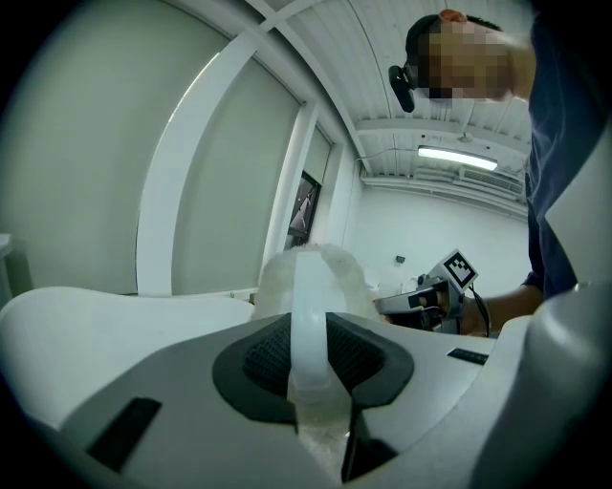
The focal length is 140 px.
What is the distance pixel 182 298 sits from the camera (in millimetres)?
683

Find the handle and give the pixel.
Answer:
[309,319]

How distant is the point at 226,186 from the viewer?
913 millimetres

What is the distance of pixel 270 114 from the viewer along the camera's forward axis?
1004mm

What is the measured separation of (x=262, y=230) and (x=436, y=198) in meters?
3.349

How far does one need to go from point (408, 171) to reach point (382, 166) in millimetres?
574

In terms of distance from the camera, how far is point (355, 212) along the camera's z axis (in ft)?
9.335

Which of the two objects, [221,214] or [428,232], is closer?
[221,214]

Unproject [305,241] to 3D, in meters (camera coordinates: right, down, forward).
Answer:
(-0.041, -0.047, 2.063)

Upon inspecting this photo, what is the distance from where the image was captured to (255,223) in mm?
1216

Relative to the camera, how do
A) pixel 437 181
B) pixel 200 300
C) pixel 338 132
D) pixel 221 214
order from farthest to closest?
1. pixel 437 181
2. pixel 338 132
3. pixel 221 214
4. pixel 200 300

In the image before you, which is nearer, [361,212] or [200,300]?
[200,300]

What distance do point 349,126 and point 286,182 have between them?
1.319m

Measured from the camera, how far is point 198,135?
577 millimetres

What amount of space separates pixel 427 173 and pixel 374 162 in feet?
3.523

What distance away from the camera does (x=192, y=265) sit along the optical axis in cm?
82.6

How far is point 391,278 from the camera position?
269.8 centimetres

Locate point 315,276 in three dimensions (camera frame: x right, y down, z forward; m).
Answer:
(0.005, 0.024, 0.107)
